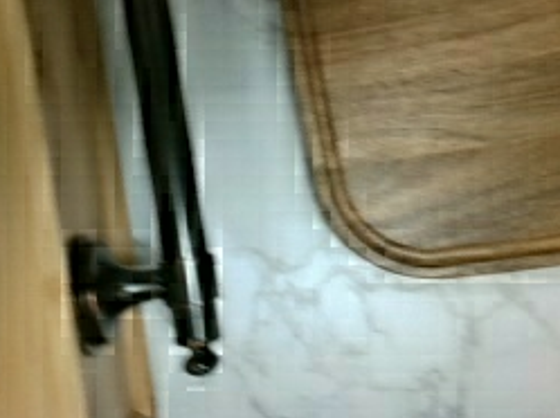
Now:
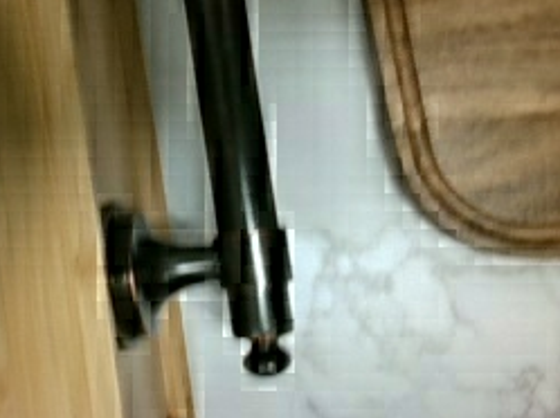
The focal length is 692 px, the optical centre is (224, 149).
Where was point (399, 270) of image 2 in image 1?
[323, 287]
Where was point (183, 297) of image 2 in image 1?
[143, 313]
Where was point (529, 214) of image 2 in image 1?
[424, 240]
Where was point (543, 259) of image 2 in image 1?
[438, 277]
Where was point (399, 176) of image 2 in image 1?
[321, 209]
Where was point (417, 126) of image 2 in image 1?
[333, 165]
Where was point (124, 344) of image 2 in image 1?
[89, 351]
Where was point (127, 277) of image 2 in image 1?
[89, 294]
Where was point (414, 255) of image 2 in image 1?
[335, 273]
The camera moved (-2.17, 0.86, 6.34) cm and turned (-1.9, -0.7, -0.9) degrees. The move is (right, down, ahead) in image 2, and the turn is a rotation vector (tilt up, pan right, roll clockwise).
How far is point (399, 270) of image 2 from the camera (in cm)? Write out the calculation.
Match in image 1: (323, 287)
Lens distortion: small
Without the rotation = (323, 287) rotated by (1.9, 0.7, 0.9) degrees = (329, 265)
Parallax in x = 329 − 399 = -70 px
Pixels from centre = 329 − 224 = 105 px
Depth = (focal length × move right − pixels from centre × move ahead) / parallax = (692 × (-2.17) − 105 × 6.34) / (-70) = (-1501.64 − 665.7) / (-70) = -2167.34 / (-70) = 31.0 cm
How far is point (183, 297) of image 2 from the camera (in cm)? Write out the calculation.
Match in image 1: (143, 313)
Lens distortion: small
Without the rotation = (143, 313) rotated by (1.9, 0.7, 0.9) degrees = (150, 288)
Parallax in x = 150 − 183 = -33 px
Pixels from centre = 150 − 224 = -74 px
Depth = (focal length × move right − pixels from centre × move ahead) / parallax = (692 × (-2.17) − (-74) × 6.34) / (-33) = (-1501.64 − (-469.16)) / (-33) = -1032.48 / (-33) = 31.3 cm
